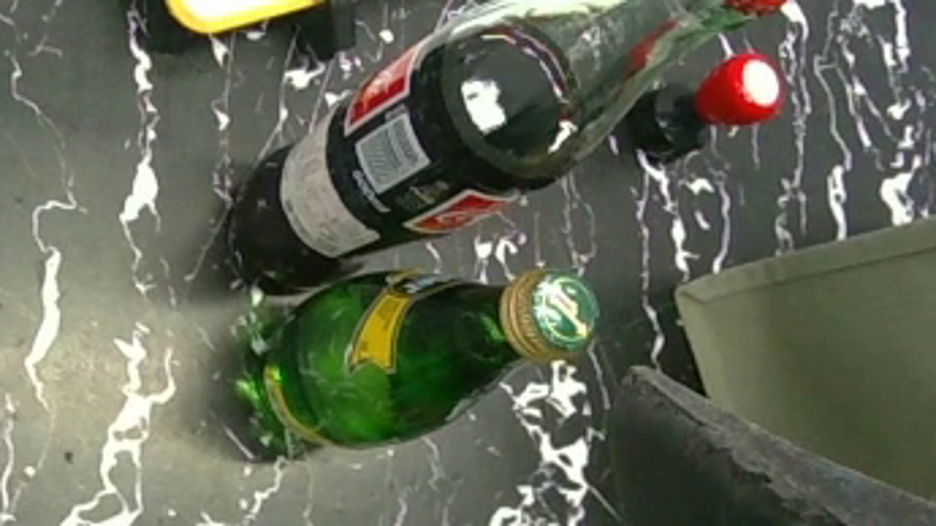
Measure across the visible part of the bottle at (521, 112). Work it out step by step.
Actual span ≈ 5.5 cm
Edge pixels: (471, 11), (554, 179)
Apparent span = √((554 − 471)² + (179 − 11)²) = 187 px
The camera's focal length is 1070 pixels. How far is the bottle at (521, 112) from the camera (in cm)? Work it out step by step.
Distance from the camera = focal length × actual span / apparent span = 1070 × 5.5 / 187 = 31.5 cm
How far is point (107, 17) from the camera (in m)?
0.476
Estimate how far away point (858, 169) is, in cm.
65.1
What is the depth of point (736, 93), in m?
0.523
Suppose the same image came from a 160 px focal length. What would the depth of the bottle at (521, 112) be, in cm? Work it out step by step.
Distance from the camera = focal length × actual span / apparent span = 160 × 5.5 / 187 = 4.7 cm
